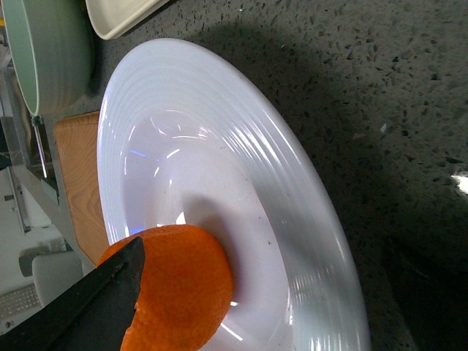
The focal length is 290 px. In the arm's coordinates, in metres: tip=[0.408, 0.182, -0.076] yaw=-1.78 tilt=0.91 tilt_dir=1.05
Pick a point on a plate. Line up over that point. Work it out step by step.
Plate: pixel (197, 150)
Going straight down, the gripper lands at: (311, 222)
Offset right in the image ~ -0.073 m
Offset up in the image ~ 0.019 m
Image right, in the arm's axes = (cos(yaw), sin(yaw)) = (cos(-1.78), sin(-1.78)) = (-0.208, -0.978)
Image up, in the arm's axes = (-sin(yaw), cos(yaw)) = (0.978, -0.208)
Move = offset right * image right + offset up * image up = -0.073 * (-0.208, -0.978) + 0.019 * (0.978, -0.208) = (0.034, 0.067) m
New position = tip + move = (0.408, 0.182) + (0.034, 0.067) = (0.442, 0.249) m
Length of the move = sqrt(0.034**2 + 0.067**2) = 0.075 m
Lined up before moving (within 0.02 m)? 0.075 >= 0.02, so no
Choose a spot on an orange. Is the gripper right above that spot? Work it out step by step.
Orange: pixel (186, 285)
Going straight down, the gripper lands at: (311, 222)
Offset right in the image ~ -0.041 m
Offset up in the image ~ -0.038 m
Image right, in the arm's axes = (cos(yaw), sin(yaw)) = (cos(-1.78), sin(-1.78)) = (-0.208, -0.978)
Image up, in the arm's axes = (-sin(yaw), cos(yaw)) = (0.978, -0.208)
Move = offset right * image right + offset up * image up = -0.041 * (-0.208, -0.978) + (-0.038) * (0.978, -0.208) = (-0.029, 0.048) m
New position = tip + move = (0.408, 0.182) + (-0.029, 0.048) = (0.379, 0.230) m
Length of the move = sqrt((-0.029)**2 + 0.048**2) = 0.056 m
Lined up (within 0.02 m)? 0.056 >= 0.02, so no
